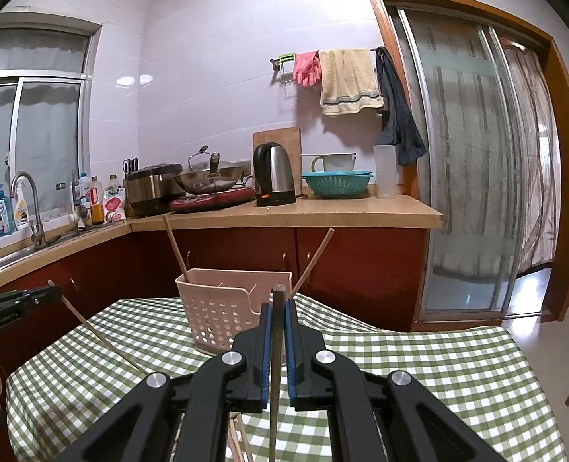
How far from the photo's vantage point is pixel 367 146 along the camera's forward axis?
108.6 cm

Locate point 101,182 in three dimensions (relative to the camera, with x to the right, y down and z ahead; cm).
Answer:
(-104.1, -30.4, 109.4)

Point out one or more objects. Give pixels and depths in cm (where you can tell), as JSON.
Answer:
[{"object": "darker chopstick", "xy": [274, 379]}, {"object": "checked tablecloth", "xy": [444, 375], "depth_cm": 26.8}]

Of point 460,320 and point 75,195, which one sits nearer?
point 75,195

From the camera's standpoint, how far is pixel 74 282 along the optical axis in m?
0.622

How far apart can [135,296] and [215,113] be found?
1.085m

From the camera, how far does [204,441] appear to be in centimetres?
3.7

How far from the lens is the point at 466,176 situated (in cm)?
116.1

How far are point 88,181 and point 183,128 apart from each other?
681mm

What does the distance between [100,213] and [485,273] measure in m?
2.361

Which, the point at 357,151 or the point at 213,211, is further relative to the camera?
the point at 357,151

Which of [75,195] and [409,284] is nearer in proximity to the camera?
[409,284]

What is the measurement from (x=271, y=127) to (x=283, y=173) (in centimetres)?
49.0

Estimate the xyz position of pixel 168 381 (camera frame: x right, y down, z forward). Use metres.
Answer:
(-0.035, 0.045, 0.057)

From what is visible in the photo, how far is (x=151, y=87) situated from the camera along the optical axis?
1378 millimetres

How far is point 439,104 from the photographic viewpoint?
1116 millimetres

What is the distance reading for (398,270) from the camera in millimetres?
628

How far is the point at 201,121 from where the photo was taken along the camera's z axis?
131.7cm
